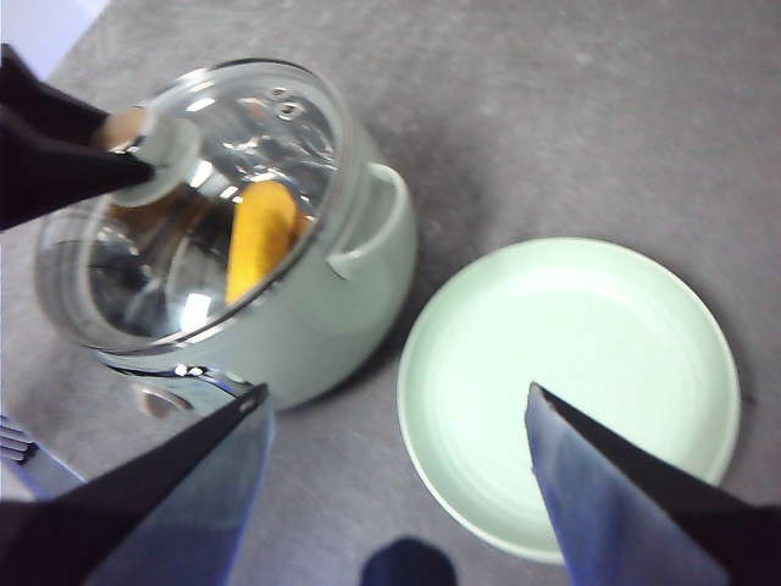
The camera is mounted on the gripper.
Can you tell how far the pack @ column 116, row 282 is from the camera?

I can't find the pack in this picture.

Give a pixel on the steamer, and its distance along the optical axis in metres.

column 355, row 294, 0.36 metres

